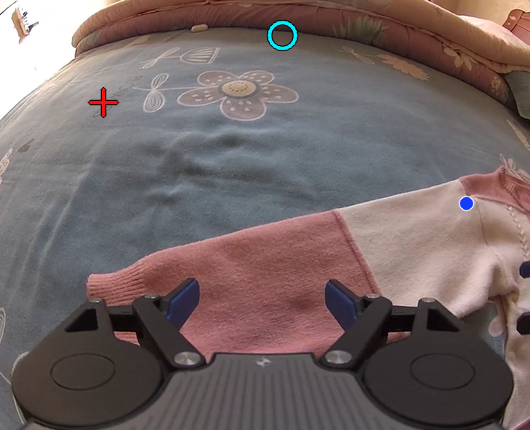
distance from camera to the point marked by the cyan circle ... 0.58 m
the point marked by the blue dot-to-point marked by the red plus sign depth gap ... 0.11 m
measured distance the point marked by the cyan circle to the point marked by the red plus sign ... 0.49 m
